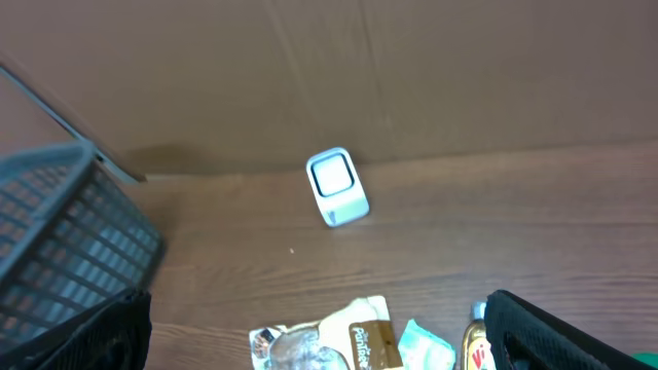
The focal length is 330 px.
Q: My fingers need to get to the bottle. Left or right, up or down, forward or back, by how much each?
1) left: 0.190 m / down: 0.293 m / forward: 0.226 m
2) left: 0.190 m / up: 0.293 m / forward: 0.226 m
3) right: 0.190 m / up: 0.293 m / forward: 0.226 m
4) right: 0.190 m / down: 0.293 m / forward: 0.226 m
A: 4
Q: How big is the gap between the gripper tips and the teal packet seen at [428, 354]?
1) 0.302 m
2) 0.422 m
3) 0.591 m
4) 0.215 m
A: 2
